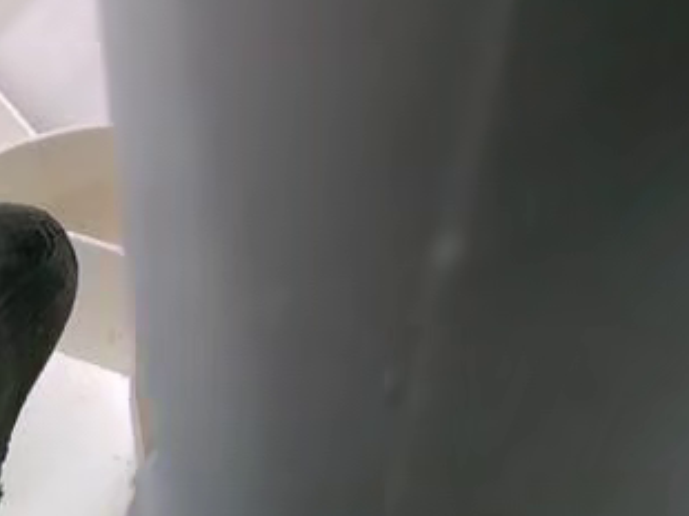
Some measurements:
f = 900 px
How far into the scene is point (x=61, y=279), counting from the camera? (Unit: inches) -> It's about 3.5 in away.
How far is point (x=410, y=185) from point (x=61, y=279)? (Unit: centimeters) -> They're about 4.1 cm apart.
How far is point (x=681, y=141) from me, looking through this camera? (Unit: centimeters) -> I'd estimate 6.3 cm.
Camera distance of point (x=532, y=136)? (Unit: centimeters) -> Depth: 5.9 cm.
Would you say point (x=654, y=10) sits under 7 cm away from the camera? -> Yes.
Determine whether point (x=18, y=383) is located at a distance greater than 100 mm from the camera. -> No.
